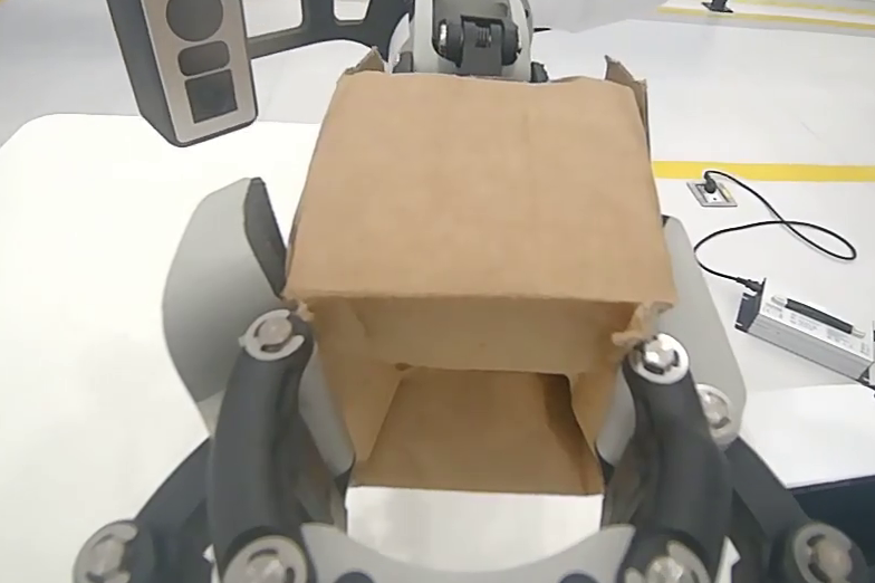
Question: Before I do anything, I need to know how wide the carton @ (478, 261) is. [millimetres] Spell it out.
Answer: Sixty-nine millimetres.

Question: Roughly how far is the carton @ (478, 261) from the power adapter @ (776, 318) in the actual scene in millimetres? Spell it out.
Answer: One thousand two hundred eighty-three millimetres.

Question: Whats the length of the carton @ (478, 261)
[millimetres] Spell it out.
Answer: Ninety-seven millimetres.

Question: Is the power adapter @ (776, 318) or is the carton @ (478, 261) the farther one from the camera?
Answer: The power adapter.

